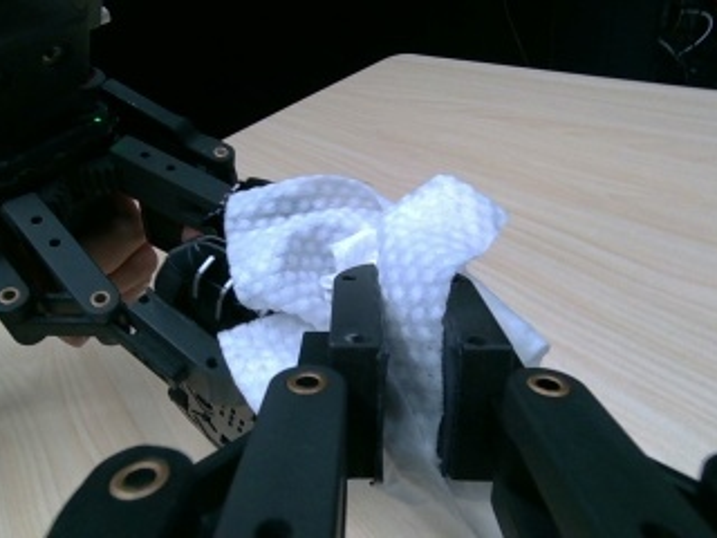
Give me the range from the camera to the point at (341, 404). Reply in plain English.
It's roughly 6 centimetres from the lens.

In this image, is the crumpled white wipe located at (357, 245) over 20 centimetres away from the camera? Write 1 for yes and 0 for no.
0

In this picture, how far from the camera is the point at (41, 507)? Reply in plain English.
That's 23 centimetres.

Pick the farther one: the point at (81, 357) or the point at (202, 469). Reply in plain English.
The point at (81, 357) lies farther out.

